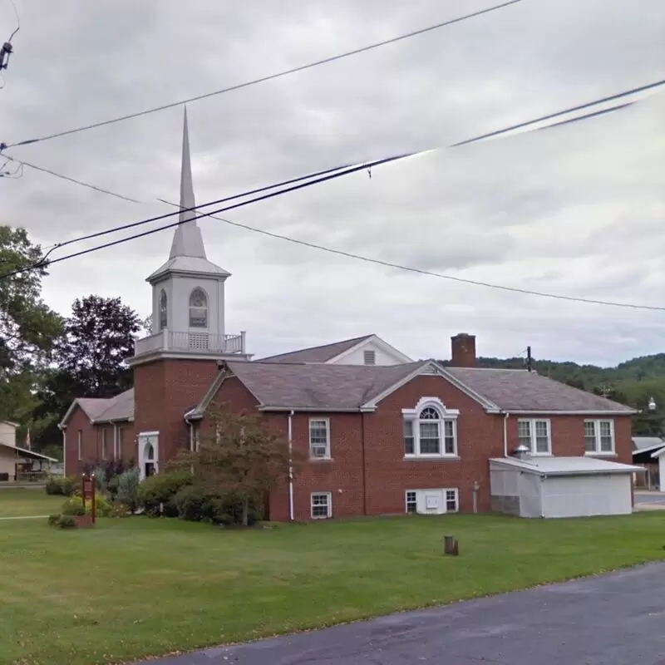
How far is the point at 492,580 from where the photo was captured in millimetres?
18859

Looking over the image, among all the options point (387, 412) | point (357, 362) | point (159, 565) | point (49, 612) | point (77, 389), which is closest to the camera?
point (49, 612)

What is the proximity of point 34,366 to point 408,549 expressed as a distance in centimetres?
4022

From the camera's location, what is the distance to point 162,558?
70.8ft

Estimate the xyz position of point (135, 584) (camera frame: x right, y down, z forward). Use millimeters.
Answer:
(-3832, 4897, 17672)

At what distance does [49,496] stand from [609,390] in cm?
4880

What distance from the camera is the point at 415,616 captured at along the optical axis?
15.3 metres

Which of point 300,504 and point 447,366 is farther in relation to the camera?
point 447,366

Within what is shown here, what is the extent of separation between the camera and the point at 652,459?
6469cm

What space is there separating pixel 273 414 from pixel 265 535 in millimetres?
6781

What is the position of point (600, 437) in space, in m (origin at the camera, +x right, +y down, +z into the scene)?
(12.62, 4.95, 42.84)

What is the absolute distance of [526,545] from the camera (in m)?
24.9

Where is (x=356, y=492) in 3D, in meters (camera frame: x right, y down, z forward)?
(0.92, 6.21, 35.31)

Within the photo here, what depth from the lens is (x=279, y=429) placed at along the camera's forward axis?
33.9 metres

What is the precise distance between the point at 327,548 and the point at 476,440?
619 inches

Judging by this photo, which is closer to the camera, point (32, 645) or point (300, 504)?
point (32, 645)

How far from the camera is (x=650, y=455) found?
64.1 meters

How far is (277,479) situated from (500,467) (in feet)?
37.7

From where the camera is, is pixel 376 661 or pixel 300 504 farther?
pixel 300 504

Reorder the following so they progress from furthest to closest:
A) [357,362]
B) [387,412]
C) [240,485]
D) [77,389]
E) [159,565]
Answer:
[77,389] → [357,362] → [387,412] → [240,485] → [159,565]

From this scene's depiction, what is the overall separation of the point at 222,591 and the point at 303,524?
15679 millimetres

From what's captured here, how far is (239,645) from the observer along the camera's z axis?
13.2 meters

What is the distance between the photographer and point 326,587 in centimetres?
1739
